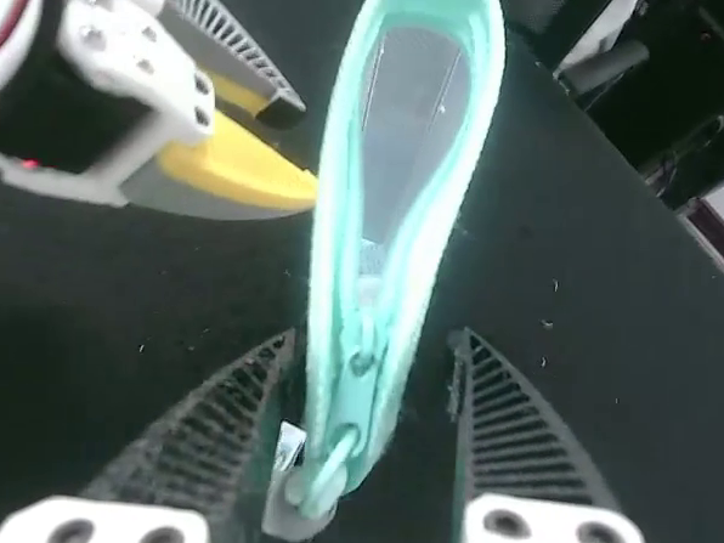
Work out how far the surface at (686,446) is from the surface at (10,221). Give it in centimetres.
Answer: Roughly 43.2cm in a straight line.
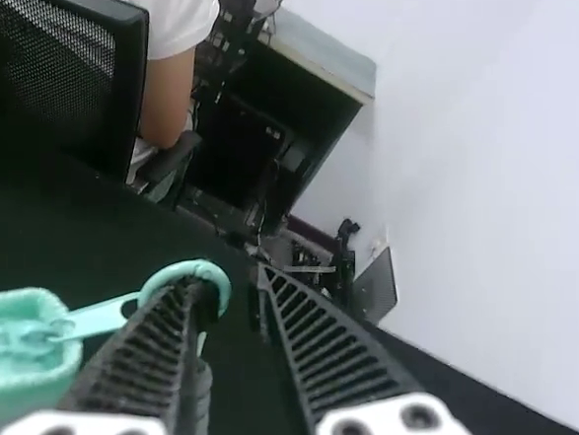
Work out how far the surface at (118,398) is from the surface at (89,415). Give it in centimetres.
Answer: Roughly 0.7cm in a straight line.
